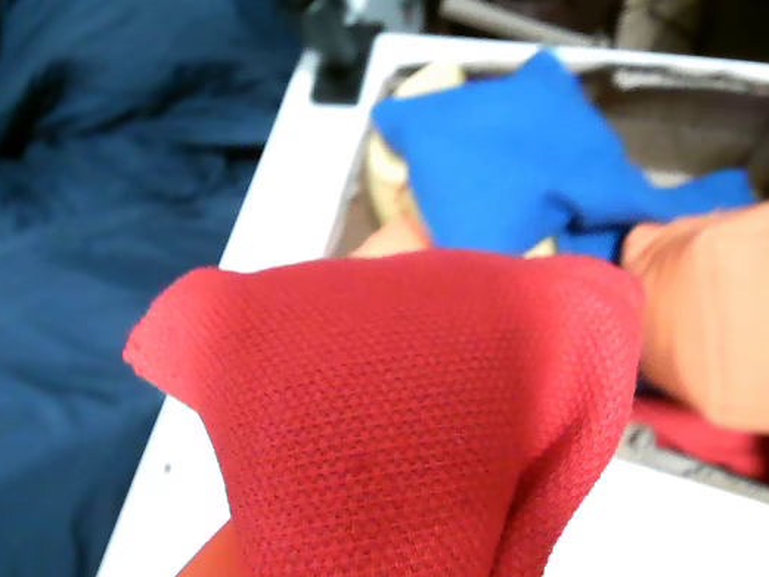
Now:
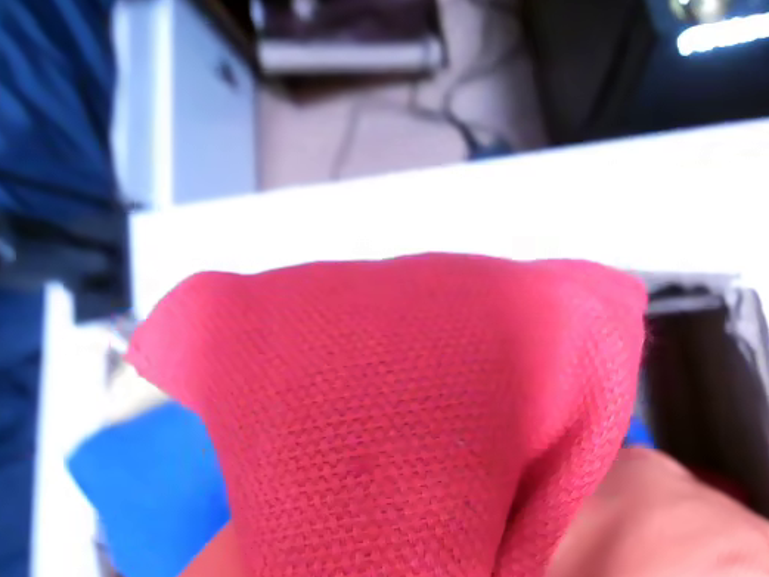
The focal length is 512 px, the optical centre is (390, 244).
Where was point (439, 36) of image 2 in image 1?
[611, 36]
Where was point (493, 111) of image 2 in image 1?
hidden
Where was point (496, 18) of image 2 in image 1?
[668, 38]
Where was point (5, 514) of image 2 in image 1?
[161, 249]
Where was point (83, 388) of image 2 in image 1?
[295, 147]
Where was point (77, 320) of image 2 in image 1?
[313, 98]
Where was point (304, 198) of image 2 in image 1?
[525, 54]
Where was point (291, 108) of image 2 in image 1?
hidden
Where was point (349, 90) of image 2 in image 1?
hidden
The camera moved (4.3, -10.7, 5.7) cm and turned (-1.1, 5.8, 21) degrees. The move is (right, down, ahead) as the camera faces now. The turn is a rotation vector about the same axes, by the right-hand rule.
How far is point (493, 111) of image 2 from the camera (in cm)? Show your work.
Match in image 1: hidden, so can't triangulate
Estimated depth ~ 69.1 cm
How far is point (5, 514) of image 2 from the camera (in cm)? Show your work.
Match in image 1: (161, 249)
Lens distortion: small
With the camera's turn undone = (161, 249) rotated by (1.1, -5.8, -21) degrees = (114, 335)
Disparity in y = 335 - 514 = -179 px
Pixels from centre = 335 - 244 = 91 px
Depth = (focal length * move down - pixels from centre * move ahead) / disparity = (512 * (-10.7) - 91 * 5.7) / (-179) = (-5478.4 - 518.7) / (-179) = -5997.1 / (-179) = 33.5 cm
